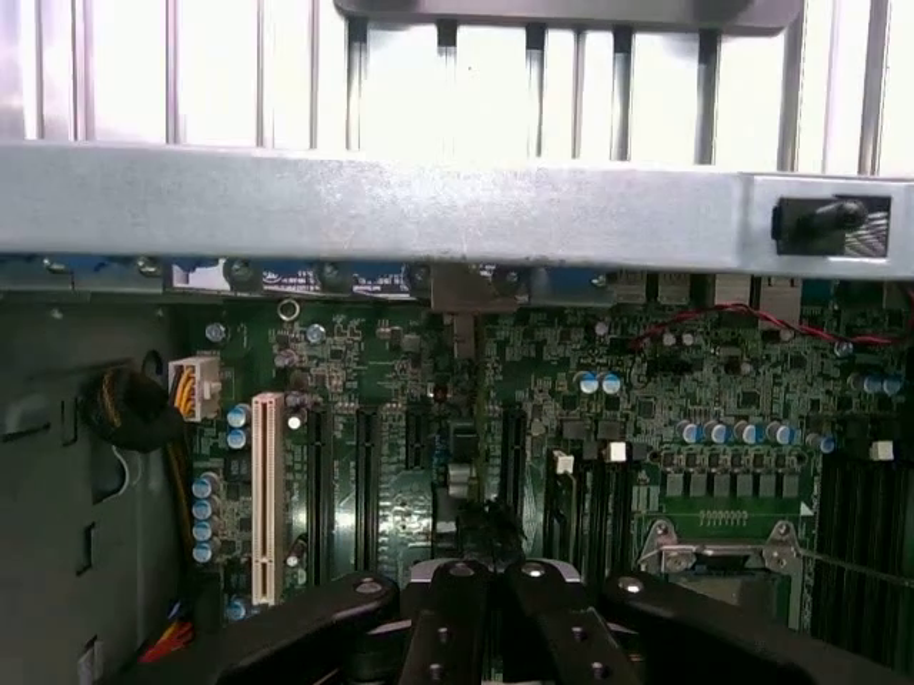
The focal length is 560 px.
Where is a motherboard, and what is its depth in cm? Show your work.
Location: (646, 435)
Opposite edges: (195, 474), (884, 455)
Size in pixels = √((884 - 195)² + (474 - 455)²) = 689 px
Real size ≈ 28.7 cm
Distance from the camera = focal length × real size / size in pixels = 560 × 28.7 / 689 = 23.3 cm
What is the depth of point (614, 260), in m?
0.09
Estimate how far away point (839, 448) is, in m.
0.24
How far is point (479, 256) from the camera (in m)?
0.09
